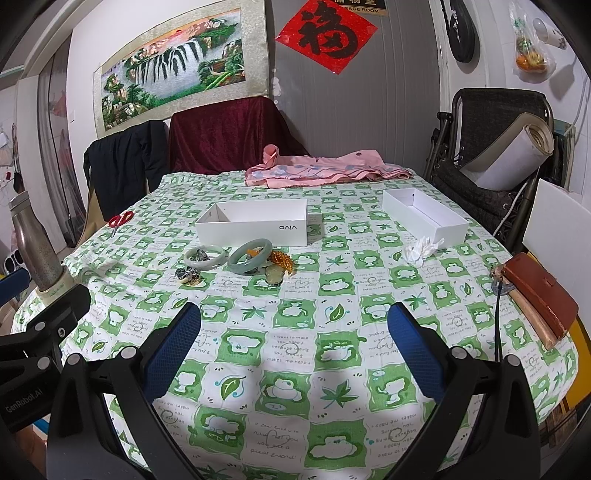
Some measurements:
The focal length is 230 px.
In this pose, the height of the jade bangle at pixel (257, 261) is 2.6 cm.
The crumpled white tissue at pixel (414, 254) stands 1.9 cm high.
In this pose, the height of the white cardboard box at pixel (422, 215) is 4.2 cm.
